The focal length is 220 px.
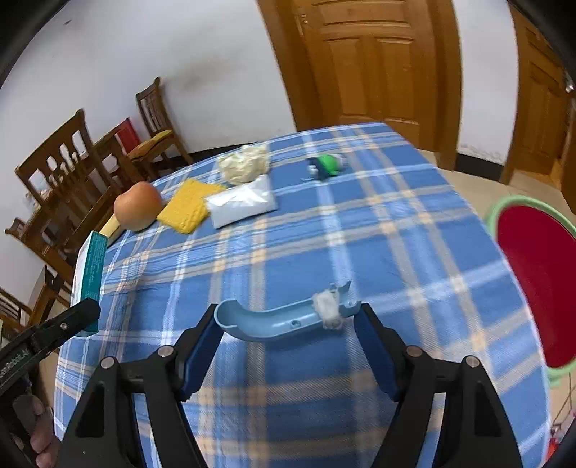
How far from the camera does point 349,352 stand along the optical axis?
12.2 centimetres

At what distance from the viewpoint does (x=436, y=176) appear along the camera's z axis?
0.201m

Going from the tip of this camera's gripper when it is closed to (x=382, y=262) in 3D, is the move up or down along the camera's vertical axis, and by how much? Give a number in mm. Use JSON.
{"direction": "up", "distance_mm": 27}

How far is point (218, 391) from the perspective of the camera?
0.400 ft

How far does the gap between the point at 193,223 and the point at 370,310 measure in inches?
8.27

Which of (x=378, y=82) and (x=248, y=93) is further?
(x=248, y=93)

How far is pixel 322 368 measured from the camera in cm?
12.0

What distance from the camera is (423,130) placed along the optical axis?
1.051 m

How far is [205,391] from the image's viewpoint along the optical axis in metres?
0.123

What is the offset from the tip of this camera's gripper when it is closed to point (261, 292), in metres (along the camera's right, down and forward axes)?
(-0.021, -0.005, 0.035)

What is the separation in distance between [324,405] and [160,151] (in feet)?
5.801

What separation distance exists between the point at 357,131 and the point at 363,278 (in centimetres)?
26.6

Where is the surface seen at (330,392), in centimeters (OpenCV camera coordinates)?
(2.5, 8.3, 10.9)

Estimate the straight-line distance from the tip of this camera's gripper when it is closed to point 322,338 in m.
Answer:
0.029

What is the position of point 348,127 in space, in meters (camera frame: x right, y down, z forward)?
(0.101, -0.208, 0.322)

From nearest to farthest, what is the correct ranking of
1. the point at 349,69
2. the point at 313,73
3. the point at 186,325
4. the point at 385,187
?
the point at 186,325, the point at 385,187, the point at 349,69, the point at 313,73

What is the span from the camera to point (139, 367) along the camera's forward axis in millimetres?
61

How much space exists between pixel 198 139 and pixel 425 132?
169.1 centimetres

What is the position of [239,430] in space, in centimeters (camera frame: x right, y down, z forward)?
(-3.1, 11.4, 10.3)

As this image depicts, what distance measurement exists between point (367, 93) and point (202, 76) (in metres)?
1.085

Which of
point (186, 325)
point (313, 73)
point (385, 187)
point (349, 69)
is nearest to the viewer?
point (186, 325)

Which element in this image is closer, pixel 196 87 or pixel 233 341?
pixel 233 341

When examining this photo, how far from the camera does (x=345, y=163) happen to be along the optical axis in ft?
0.798

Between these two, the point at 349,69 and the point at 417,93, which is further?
the point at 349,69

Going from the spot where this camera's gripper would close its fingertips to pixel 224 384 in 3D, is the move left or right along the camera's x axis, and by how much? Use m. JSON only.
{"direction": "left", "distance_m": 0.044}

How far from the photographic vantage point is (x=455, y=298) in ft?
0.394

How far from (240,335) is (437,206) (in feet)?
0.653
